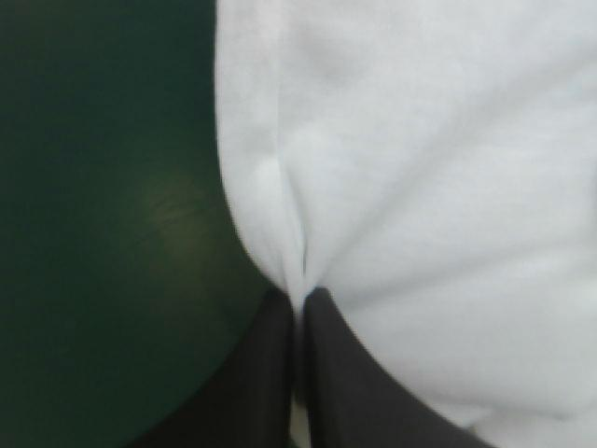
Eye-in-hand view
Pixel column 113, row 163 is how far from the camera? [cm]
~14.5 centimetres.
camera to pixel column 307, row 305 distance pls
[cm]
~10.5 centimetres.
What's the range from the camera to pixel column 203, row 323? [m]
~0.160 metres.
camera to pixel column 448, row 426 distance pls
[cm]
~6.3 centimetres.
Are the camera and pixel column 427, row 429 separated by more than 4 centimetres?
Yes.
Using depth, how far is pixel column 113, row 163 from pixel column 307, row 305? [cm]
~8.0 centimetres.
